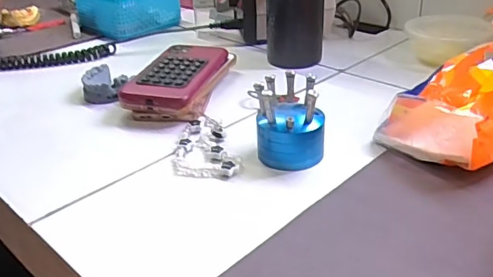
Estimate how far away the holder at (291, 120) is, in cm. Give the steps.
Opposite edges: (287, 71), (287, 170)
Real size ≈ 8.6 cm
Apparent size = 170 − 71 = 99 px
Focal length ≈ 500 px
Depth = focal length × real size ÷ apparent size = 500 × 8.6 ÷ 99 = 43.4 cm
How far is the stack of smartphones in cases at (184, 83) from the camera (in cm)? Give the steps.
Opposite edges: (136, 119), (223, 47)
Real size ≈ 12.7 cm
Apparent size = √((223 − 136)² + (119 − 47)²) = 113 px
Depth = focal length × real size ÷ apparent size = 500 × 12.7 ÷ 113 = 56.2 cm
